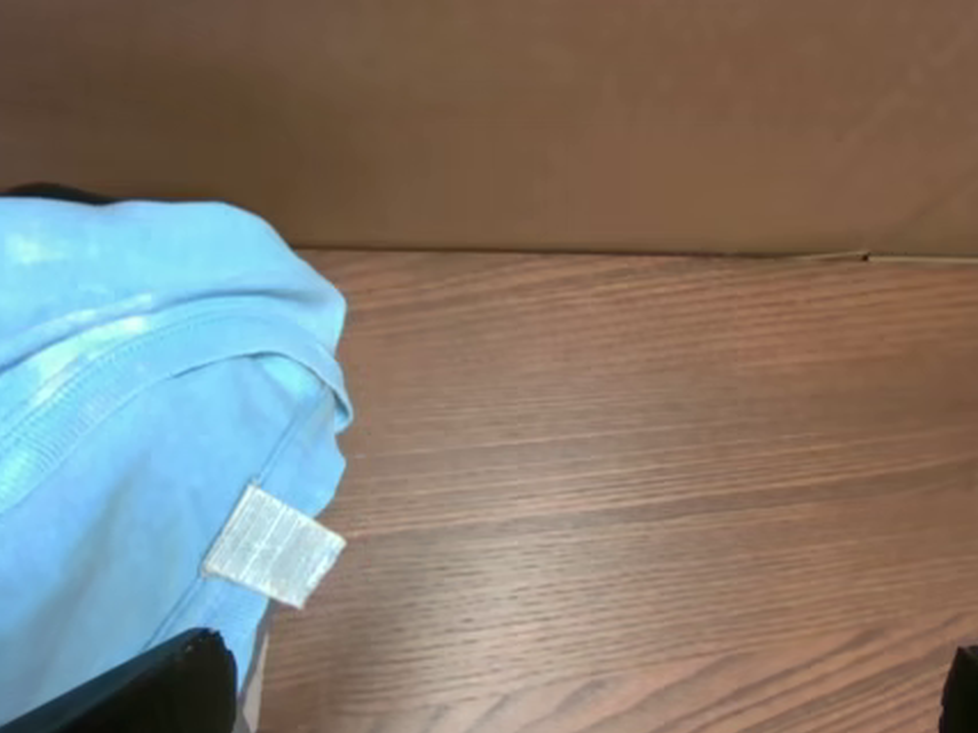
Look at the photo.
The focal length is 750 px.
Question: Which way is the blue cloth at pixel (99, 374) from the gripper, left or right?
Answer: left

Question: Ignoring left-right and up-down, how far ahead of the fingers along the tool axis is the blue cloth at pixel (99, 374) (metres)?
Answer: 0.126 metres

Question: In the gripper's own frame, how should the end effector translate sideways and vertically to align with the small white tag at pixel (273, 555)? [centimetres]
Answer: 9.9 centimetres to the left and 7.0 centimetres down

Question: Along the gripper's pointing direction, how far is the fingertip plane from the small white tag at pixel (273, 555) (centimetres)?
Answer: 11.6 centimetres

